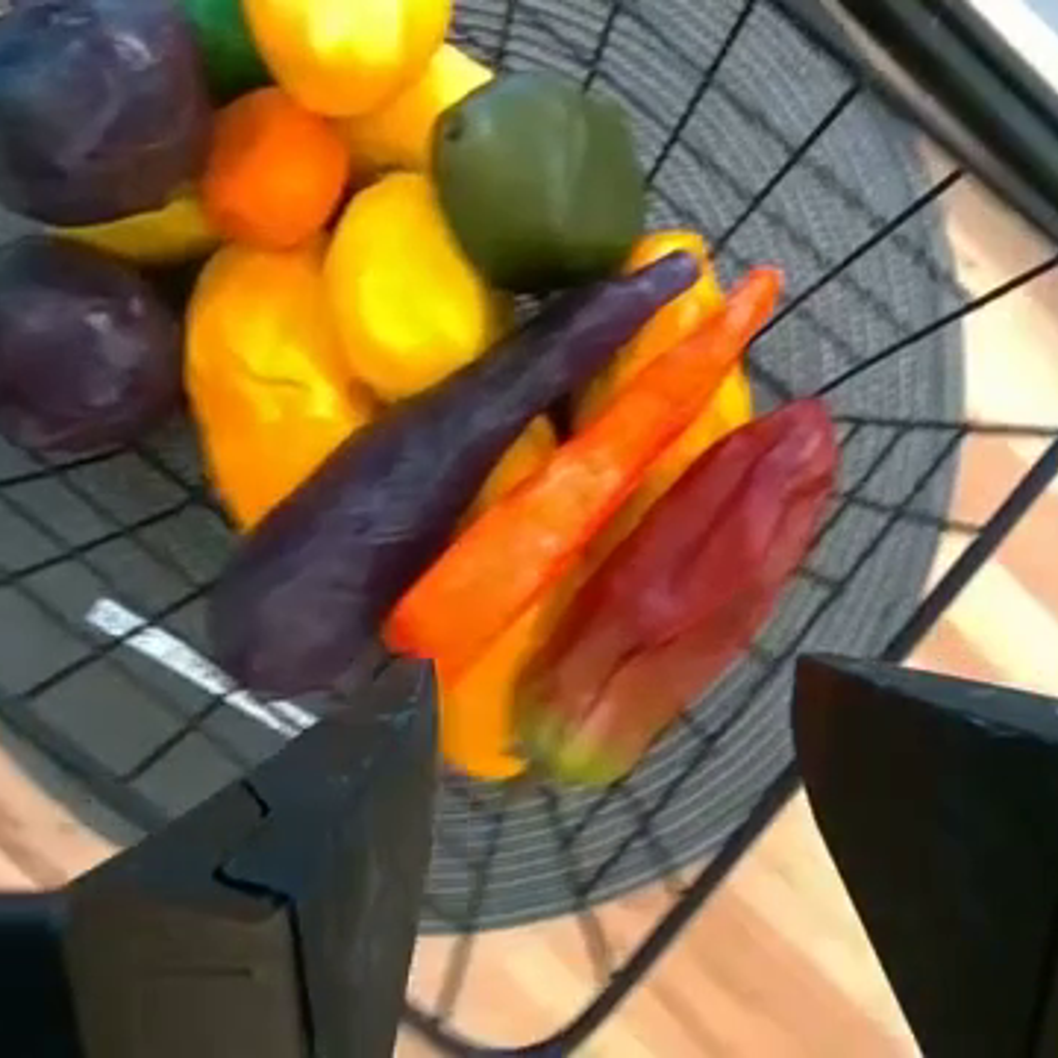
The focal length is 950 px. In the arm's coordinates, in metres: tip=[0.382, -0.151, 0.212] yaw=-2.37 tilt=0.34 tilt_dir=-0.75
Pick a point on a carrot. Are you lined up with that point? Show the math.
Carrot: pixel (509, 556)
Spot straight below the gripper: (578, 589)
Error right in the image ~ -0.017 m
Error up in the image ~ 0.010 m
Image right, in the arm's axes = (cos(yaw), sin(yaw)) = (cos(-2.37), sin(-2.37)) = (-0.717, -0.697)
Image up, in the arm's axes = (-sin(yaw), cos(yaw)) = (0.697, -0.717)
Move = error right * image right + error up * image up = -0.017 * (-0.717, -0.697) + 0.010 * (0.697, -0.717) = (0.019, 0.005) m
Goal = tip + move = (0.382, -0.151) + (0.019, 0.005) = (0.401, -0.146) m
Length of the move = sqrt(0.019**2 + 0.005**2) = 0.01965 m
Lined up (within 0.02 m)? 0.01965 < 0.02, so yes
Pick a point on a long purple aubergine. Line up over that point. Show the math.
Long purple aubergine: pixel (348, 542)
Spot straight below the gripper: (578, 589)
Error right in the image ~ -0.058 m
Error up in the image ~ 0.013 m
Image right, in the arm's axes = (cos(yaw), sin(yaw)) = (cos(-2.37), sin(-2.37)) = (-0.717, -0.697)
Image up, in the arm's axes = (-sin(yaw), cos(yaw)) = (0.697, -0.717)
Move = error right * image right + error up * image up = -0.058 * (-0.717, -0.697) + 0.013 * (0.697, -0.717) = (0.051, 0.031) m
Goal = tip + move = (0.382, -0.151) + (0.051, 0.031) = (0.433, -0.120) m
Length of the move = sqrt(0.051**2 + 0.031**2) = 0.060 m
Already lined up (within 0.02 m)? 0.060 >= 0.02, so no
